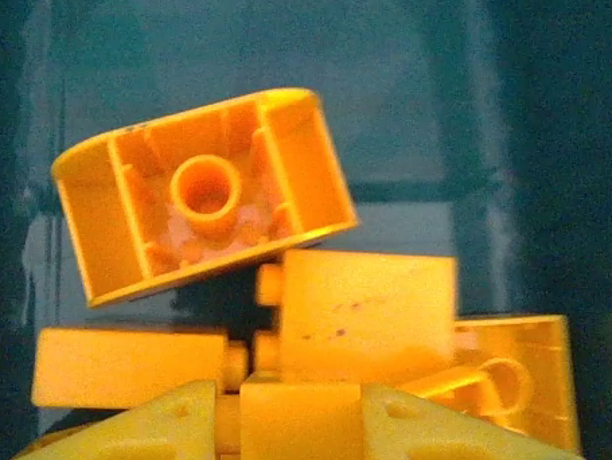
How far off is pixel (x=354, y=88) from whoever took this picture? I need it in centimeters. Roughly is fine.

~15 cm

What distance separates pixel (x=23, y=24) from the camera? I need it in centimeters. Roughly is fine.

~14 cm

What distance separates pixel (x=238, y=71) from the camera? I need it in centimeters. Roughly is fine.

~15 cm

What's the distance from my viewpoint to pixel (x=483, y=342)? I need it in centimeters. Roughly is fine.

~13 cm

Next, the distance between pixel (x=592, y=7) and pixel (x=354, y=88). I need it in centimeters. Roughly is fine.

~6 cm

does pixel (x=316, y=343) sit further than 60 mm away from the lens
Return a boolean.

True

